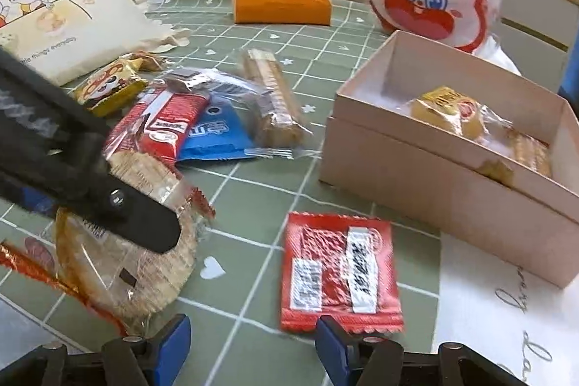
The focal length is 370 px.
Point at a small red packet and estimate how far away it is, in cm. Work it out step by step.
Pixel: (338, 272)
Opposite edges: (281, 272), (395, 273)
Size in pixels = sqrt((395 - 281)^2 + (273 - 272)^2) = 114 px
Physical size ≈ 6.2 cm
Depth = focal length * physical size / size in pixels = 370 * 6.2 / 114 = 20.1 cm
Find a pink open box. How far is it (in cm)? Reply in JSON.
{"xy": [466, 179], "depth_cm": 18.5}
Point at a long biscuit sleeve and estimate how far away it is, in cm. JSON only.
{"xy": [271, 96], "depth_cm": 26.6}
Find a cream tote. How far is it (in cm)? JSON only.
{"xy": [27, 13], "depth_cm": 31.1}
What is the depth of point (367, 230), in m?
0.203
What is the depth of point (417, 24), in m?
0.436
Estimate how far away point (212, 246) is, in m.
0.210
